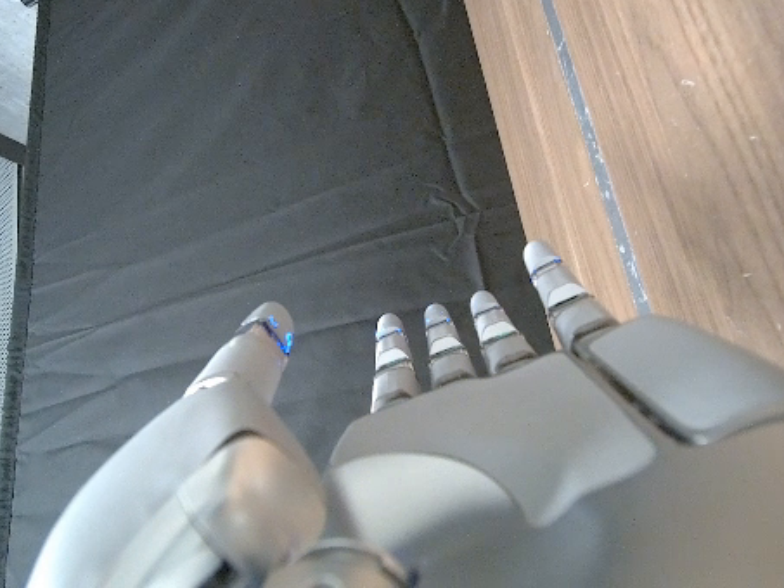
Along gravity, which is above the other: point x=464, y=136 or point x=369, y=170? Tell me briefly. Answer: It's point x=369, y=170.
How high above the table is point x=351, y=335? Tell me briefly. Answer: It's 262 mm up.
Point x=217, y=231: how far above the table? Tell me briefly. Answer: Its height is 455 mm.
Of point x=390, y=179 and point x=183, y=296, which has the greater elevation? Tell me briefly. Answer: Point x=183, y=296 is higher.
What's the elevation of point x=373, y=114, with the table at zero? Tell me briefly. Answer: Its height is 175 mm.
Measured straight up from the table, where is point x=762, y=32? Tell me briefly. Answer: Its height is 0 mm.
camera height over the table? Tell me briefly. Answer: It's 127 mm up.
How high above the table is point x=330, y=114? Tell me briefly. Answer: It's 243 mm up.
